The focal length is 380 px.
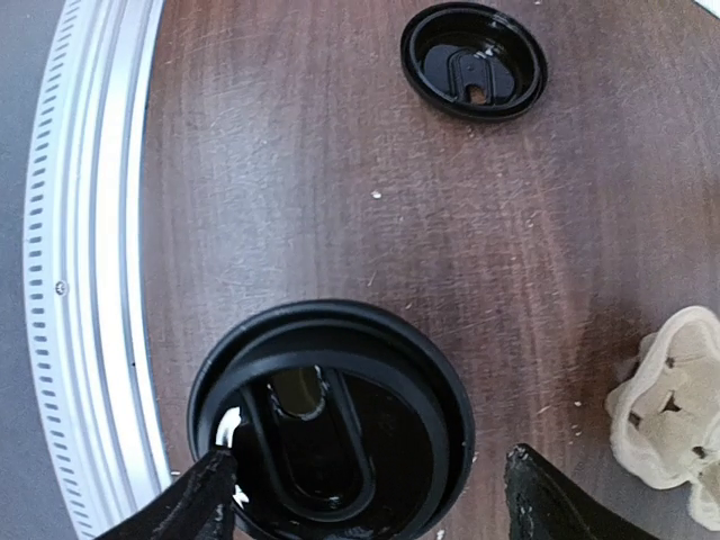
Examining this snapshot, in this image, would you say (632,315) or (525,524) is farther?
(632,315)

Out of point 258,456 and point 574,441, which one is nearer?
point 258,456

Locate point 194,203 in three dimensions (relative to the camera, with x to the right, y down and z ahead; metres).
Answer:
(-0.106, -0.040, 0.219)

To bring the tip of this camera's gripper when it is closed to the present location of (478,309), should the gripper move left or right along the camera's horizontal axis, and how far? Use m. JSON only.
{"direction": "right", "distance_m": 0.063}

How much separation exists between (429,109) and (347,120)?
5.0cm

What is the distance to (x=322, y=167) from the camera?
0.710 feet

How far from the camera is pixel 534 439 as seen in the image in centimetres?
20.7

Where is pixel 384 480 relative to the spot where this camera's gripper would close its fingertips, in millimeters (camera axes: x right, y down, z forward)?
(3, 4, 1)

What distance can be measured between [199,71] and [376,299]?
19.4 centimetres

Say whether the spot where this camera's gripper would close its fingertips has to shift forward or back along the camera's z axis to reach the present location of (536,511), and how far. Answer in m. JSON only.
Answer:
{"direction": "back", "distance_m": 0.020}

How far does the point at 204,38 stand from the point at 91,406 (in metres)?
0.278

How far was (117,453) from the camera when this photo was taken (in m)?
0.215

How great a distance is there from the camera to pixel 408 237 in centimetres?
21.4

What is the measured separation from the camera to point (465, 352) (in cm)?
21.1

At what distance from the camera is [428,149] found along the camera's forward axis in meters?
0.214

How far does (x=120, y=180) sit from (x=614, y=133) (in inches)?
13.33

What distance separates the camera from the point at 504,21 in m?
0.194

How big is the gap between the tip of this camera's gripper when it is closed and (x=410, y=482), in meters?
0.012

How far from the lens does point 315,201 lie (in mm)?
216

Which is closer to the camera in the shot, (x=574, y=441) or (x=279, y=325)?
(x=279, y=325)

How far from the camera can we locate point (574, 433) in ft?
0.676

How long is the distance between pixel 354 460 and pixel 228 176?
18.3 cm

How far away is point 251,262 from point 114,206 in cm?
11.2

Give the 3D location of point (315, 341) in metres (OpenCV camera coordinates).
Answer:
(-0.013, 0.019, 0.095)

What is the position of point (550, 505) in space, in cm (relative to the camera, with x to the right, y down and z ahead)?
(4.0, 5.2, 6.5)
